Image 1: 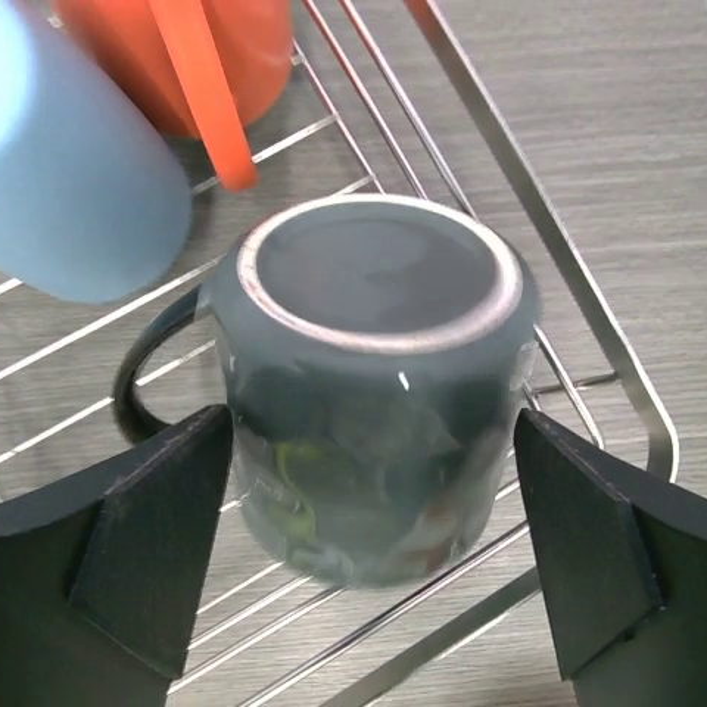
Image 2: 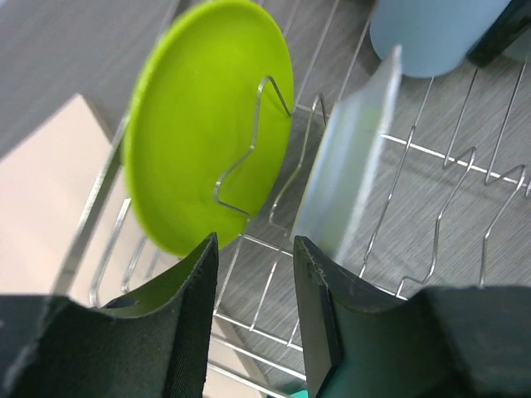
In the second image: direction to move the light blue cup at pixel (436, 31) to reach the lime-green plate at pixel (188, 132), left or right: left
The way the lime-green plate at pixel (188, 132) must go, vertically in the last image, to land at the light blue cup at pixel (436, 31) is up.
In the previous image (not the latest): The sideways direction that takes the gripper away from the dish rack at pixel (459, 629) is left.
